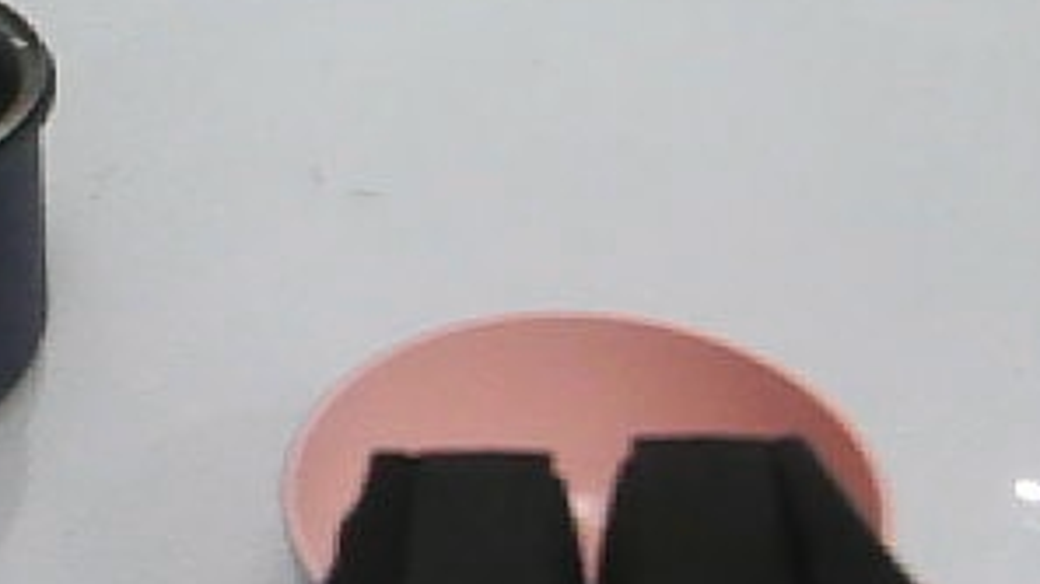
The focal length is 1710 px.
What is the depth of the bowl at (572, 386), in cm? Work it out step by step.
Real size ≈ 13.4 cm
Edges: (289, 454), (845, 426)
Apparent size = √((845 - 289)² + (454 - 426)²) = 557 px
Distance = focal length × real size / apparent size = 1710 × 13.4 / 557 = 41.1 cm
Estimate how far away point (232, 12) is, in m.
0.759
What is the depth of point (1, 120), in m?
0.450
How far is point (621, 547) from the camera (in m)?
0.105
